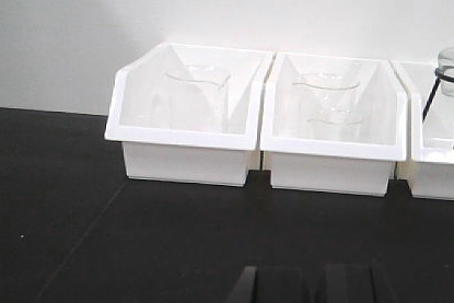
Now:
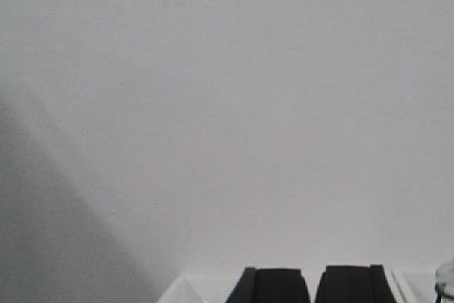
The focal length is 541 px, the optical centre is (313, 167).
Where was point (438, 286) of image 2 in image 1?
[438, 69]
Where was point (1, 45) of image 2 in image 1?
out of view
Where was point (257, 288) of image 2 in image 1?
on the gripper
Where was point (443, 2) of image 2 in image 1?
out of view
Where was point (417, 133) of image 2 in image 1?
out of view
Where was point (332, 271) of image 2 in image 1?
on the gripper
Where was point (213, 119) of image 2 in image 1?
out of view
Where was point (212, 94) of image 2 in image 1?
out of view
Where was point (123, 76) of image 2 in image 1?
out of view
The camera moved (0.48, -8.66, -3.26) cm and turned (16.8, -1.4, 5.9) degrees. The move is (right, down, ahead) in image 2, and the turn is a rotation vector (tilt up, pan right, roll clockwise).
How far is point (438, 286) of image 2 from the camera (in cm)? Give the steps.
Match in image 1: (438, 69)
Lens distortion: small
Without the rotation = (438, 69) rotated by (-16.8, 1.4, -5.9) degrees = (448, 216)
Disparity in y = 216 - 286 = -70 px
Pixels from centre = 216 - 167 = 49 px
Depth = (focal length * move down - pixels from centre * move ahead) / disparity = (541 * (-8.66) - 49 * (-3.26)) / (-70) = (-4685.06 - (-159.74)) / (-70) = -4525.32 / (-70) = 64.6 cm
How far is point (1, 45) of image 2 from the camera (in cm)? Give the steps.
Match in image 1: out of view, so can't triangulate
Depth: about 75.3 cm
